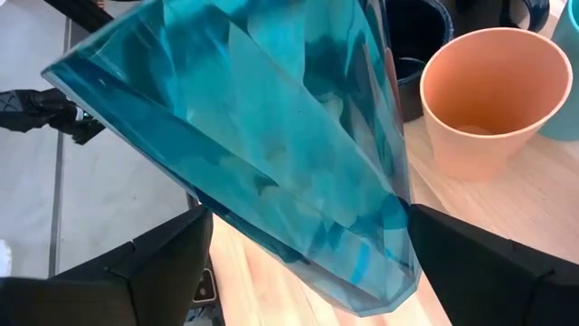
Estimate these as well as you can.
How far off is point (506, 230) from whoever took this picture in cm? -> 25.9
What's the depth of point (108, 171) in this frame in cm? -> 210.0
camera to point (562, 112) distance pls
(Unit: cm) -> 22.0
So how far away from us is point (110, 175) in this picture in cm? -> 207.3
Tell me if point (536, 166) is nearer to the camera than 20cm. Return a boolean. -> false
